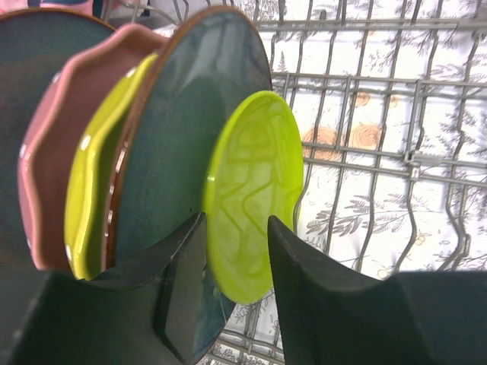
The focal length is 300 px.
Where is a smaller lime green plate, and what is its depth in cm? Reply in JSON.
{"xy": [254, 182], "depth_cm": 20.3}
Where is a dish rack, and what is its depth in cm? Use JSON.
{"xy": [329, 19], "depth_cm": 29.8}
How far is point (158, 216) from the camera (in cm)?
12.7
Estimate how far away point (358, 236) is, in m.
0.265
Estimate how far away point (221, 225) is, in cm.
17.3
